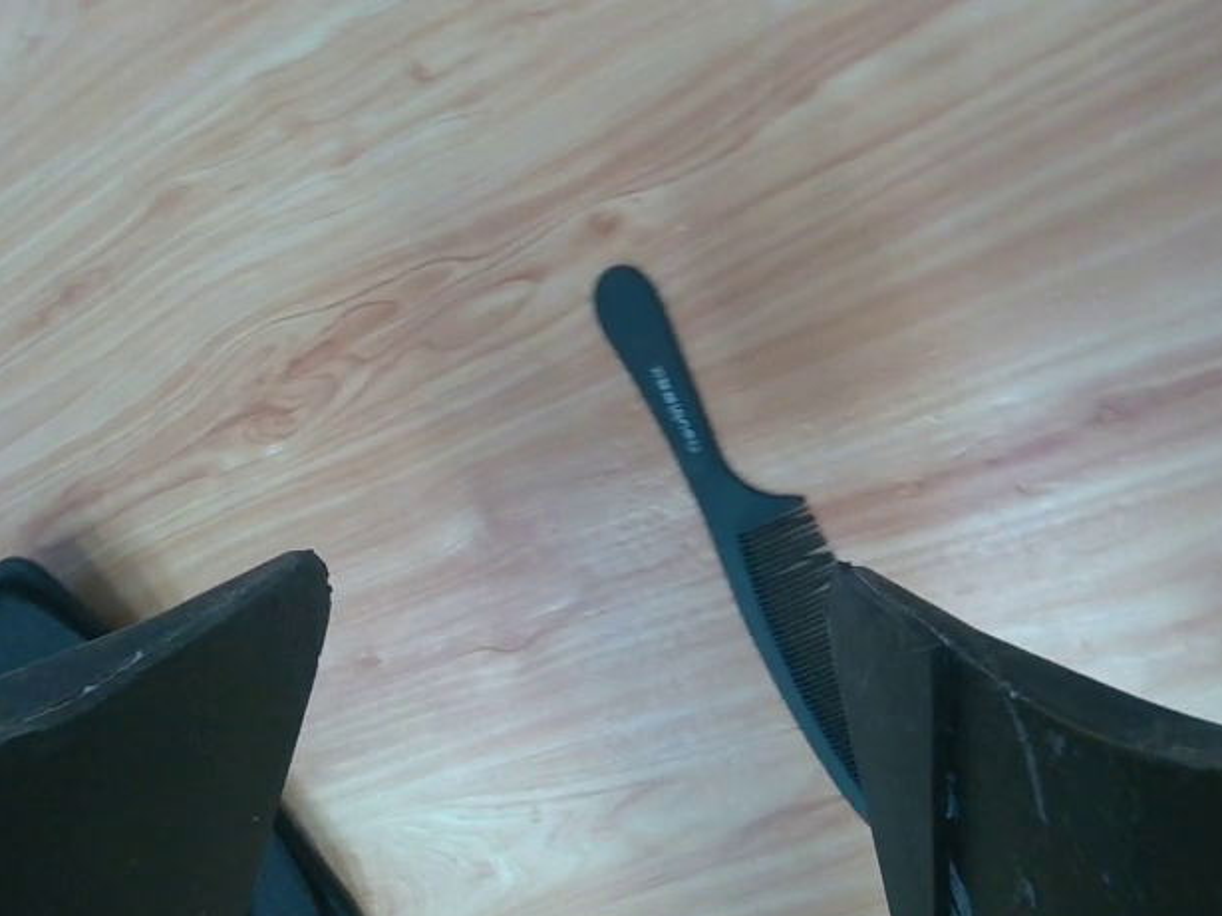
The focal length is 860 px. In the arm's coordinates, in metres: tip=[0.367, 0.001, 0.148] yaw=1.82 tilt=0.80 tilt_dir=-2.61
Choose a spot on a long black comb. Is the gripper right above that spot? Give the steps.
Long black comb: pixel (765, 531)
Spot straight below the gripper: (709, 481)
Offset right in the picture ≈ 0.018 m
Offset up in the picture ≈ -0.016 m
Picture right, in the arm's axes = (cos(yaw), sin(yaw)) = (cos(1.82), sin(1.82)) = (-0.247, 0.969)
Picture up, in the arm's axes = (-sin(yaw), cos(yaw)) = (-0.969, -0.247)
Move = offset right · picture right + offset up · picture up = 0.018 · (-0.247, 0.969) + (-0.016) · (-0.969, -0.247) = (0.011, 0.021) m
Target = tip + move = (0.367, 0.001) + (0.011, 0.021) = (0.378, 0.022) m
Length of the move = √(0.011² + 0.021²) = 0.024 m
Lined up (within 0.02 m)? 0.024 ≥ 0.02, so no
